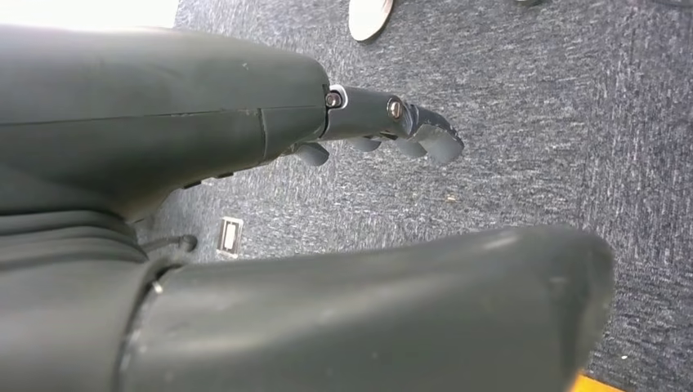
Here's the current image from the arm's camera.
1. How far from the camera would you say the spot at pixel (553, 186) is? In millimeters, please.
557 millimetres
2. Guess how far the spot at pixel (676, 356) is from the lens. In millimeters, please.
452 millimetres
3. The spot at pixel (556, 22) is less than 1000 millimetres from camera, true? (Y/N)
Y
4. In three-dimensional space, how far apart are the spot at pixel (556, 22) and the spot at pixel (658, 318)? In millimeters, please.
464 millimetres
